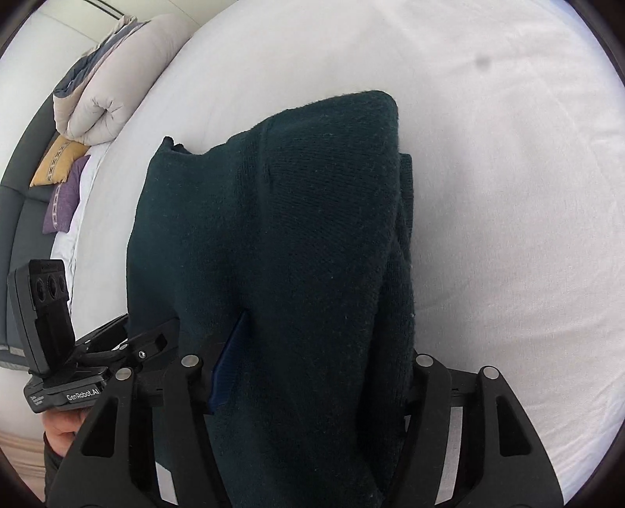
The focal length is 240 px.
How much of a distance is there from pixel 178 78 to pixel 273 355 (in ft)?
2.161

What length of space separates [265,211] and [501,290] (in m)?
0.118

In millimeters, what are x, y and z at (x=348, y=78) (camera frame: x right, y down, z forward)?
(28, -125, 138)

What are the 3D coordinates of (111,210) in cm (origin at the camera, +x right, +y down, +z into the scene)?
(-41.4, -9.2, 37.8)

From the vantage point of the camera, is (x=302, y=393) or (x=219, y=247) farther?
(x=219, y=247)

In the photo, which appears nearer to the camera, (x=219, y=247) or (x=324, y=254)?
(x=324, y=254)

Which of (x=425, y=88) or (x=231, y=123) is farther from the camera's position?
(x=231, y=123)

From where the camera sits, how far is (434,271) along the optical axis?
98 millimetres

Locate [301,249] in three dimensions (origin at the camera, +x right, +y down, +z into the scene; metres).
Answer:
(-0.003, -0.002, 0.102)

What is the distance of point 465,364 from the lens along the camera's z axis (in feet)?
0.272

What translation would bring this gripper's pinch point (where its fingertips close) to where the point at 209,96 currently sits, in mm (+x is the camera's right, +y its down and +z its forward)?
(-134, -247, 126)

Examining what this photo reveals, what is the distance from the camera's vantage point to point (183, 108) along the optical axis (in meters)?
0.299

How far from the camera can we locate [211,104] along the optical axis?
0.240 metres

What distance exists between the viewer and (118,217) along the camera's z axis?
1.083 ft

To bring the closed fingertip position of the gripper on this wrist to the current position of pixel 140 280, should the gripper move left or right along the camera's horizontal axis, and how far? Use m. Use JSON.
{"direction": "left", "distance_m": 0.155}

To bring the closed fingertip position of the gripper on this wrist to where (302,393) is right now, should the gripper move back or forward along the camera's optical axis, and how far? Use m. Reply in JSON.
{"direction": "back", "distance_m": 0.035}

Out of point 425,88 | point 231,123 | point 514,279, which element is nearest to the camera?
point 514,279

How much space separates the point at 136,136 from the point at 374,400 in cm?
68.7

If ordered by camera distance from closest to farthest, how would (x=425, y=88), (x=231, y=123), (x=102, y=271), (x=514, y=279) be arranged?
(x=514, y=279)
(x=425, y=88)
(x=231, y=123)
(x=102, y=271)

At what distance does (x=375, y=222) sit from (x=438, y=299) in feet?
0.149

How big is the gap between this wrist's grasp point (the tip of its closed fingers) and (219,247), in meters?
0.067

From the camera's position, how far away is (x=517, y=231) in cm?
8.0

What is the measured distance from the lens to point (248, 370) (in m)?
0.112

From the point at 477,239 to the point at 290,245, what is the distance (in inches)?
3.35

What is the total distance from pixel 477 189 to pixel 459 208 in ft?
0.045

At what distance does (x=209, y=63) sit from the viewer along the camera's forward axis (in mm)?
326

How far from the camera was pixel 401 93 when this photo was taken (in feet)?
0.379
